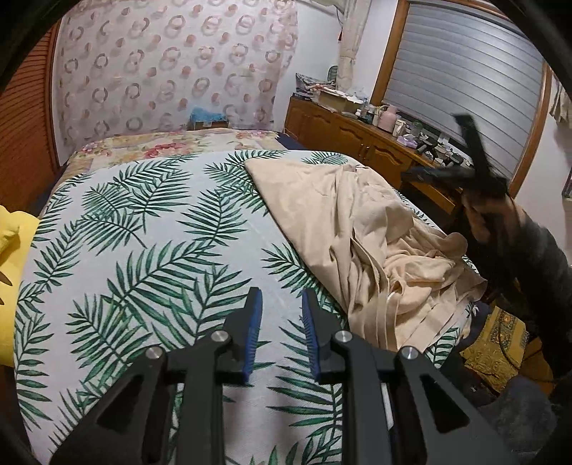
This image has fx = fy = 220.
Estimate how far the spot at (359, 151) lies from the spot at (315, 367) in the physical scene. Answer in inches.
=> 67.3 in.
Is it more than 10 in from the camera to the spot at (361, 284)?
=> No.
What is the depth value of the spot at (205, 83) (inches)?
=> 61.2 in.
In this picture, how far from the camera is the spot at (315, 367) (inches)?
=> 2.8 in.
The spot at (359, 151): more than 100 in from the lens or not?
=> No.
